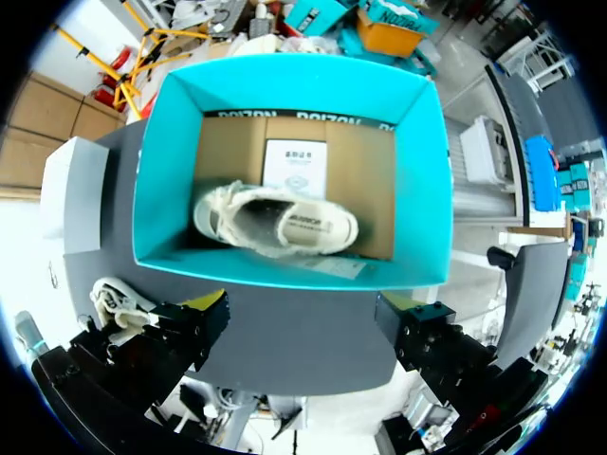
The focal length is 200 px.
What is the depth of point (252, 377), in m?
0.351
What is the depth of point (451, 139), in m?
0.536
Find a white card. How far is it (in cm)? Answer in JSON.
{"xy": [295, 166], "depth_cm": 34.5}
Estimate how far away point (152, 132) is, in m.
0.198
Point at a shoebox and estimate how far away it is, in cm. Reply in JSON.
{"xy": [417, 190], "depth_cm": 27.4}
